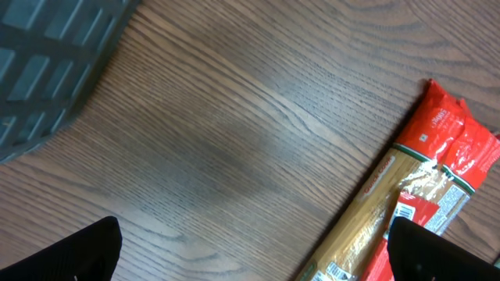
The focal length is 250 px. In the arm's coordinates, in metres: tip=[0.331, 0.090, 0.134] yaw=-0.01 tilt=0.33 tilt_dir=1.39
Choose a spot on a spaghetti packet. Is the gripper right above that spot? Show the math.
Spaghetti packet: at (423, 187)
Going straight down, the gripper lands at: (241, 157)
Gap right in the image ≈ 0.151 m
Gap up in the image ≈ -0.019 m
Image right, in the arm's axes = (cos(yaw), sin(yaw)) = (cos(-0.01), sin(-0.01)) = (1.000, -0.010)
Image up, in the arm's axes = (-sin(yaw), cos(yaw)) = (0.010, 1.000)
Move = gap right × image right + gap up × image up = 0.151 × (1.000, -0.010) + (-0.019) × (0.010, 1.000) = (0.151, -0.021) m
Target = tip + move = (0.331, 0.090) + (0.151, -0.021) = (0.482, 0.069) m
Length of the move = √(0.151² + (-0.021)²) = 0.152 m
Lined up (within 0.02 m)? 0.152 ≥ 0.02, so no
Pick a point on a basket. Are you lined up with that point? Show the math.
Basket: at (47, 63)
Going straight down, the gripper lands at: (241, 157)
Gap right in the image ≈ -0.111 m
Gap up in the image ≈ 0.070 m
Image right, in the arm's axes = (cos(yaw), sin(yaw)) = (cos(-0.01), sin(-0.01)) = (1.000, -0.010)
Image up, in the arm's axes = (-sin(yaw), cos(yaw)) = (0.010, 1.000)
Move = gap right × image right + gap up × image up = -0.111 × (1.000, -0.010) + 0.070 × (0.010, 1.000) = (-0.110, 0.071) m
Target = tip + move = (0.331, 0.090) + (-0.110, 0.071) = (0.221, 0.161) m
Length of the move = √((-0.110)² + 0.071²) = 0.131 m
Lined up (within 0.02 m)? 0.131 ≥ 0.02, so no
